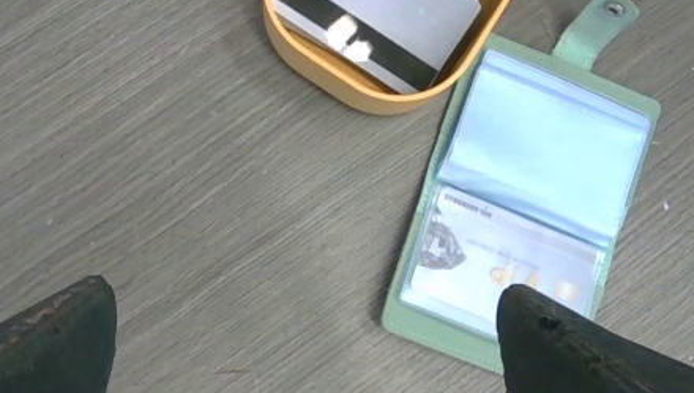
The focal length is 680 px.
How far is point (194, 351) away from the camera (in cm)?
31.7

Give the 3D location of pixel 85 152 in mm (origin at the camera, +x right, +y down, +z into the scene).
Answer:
(-124, -21, 319)

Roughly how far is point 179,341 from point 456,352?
0.13m

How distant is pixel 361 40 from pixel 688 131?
7.08 inches

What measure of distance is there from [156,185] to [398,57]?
130 mm

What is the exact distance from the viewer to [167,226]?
0.32 metres

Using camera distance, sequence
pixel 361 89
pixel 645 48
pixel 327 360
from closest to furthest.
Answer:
1. pixel 361 89
2. pixel 327 360
3. pixel 645 48

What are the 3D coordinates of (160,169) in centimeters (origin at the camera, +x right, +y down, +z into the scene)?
(-9.0, -1.3, 32.3)

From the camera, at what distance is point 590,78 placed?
1.160 ft

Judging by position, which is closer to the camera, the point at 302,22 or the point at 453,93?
the point at 302,22

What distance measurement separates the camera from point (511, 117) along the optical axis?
340 mm

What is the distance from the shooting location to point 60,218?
314 mm

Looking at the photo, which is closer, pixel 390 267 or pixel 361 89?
pixel 361 89

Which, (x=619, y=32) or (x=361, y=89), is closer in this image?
(x=361, y=89)

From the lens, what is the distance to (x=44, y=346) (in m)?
0.10

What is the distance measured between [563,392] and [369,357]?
22.6 centimetres

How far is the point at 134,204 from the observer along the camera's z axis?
32.0 cm

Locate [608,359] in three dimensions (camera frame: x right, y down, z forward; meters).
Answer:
(0.036, 0.023, 0.097)

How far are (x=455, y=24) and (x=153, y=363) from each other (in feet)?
0.71

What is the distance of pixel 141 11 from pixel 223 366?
0.576 ft

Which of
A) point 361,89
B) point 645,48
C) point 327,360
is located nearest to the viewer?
point 361,89

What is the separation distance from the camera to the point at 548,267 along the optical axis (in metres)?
0.34

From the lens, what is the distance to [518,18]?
35.6 cm
